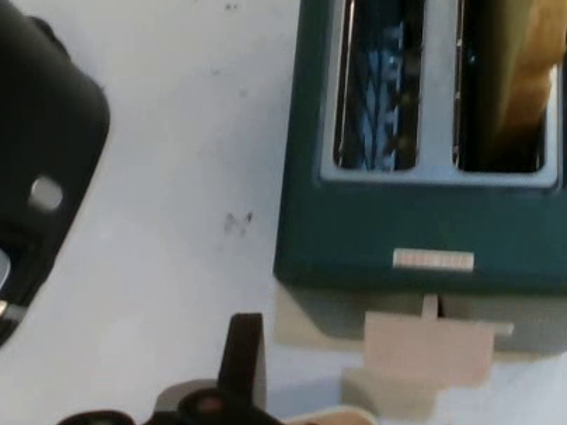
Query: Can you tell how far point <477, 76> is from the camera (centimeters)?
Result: 40.6 cm
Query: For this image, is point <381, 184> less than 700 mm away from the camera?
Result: yep
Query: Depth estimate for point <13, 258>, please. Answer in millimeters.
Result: 518 mm
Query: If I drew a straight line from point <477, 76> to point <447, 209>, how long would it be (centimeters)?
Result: 10.5 cm
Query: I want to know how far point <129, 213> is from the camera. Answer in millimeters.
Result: 537 mm
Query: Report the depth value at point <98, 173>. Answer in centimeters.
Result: 55.0 cm
